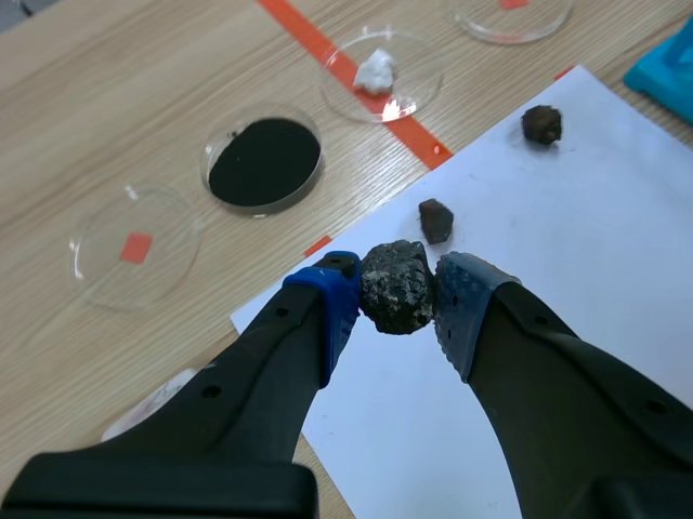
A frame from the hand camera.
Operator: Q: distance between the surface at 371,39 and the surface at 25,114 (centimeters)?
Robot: I get 29.5 cm.
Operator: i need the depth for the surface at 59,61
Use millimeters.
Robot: About 372 mm.
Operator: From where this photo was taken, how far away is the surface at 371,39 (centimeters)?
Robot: Somewhere near 33.9 cm.
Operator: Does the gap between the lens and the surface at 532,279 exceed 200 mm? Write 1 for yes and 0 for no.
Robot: 1
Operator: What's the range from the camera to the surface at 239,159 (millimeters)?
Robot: About 307 mm.
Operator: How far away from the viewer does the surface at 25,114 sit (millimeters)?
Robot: Somewhere near 353 mm.
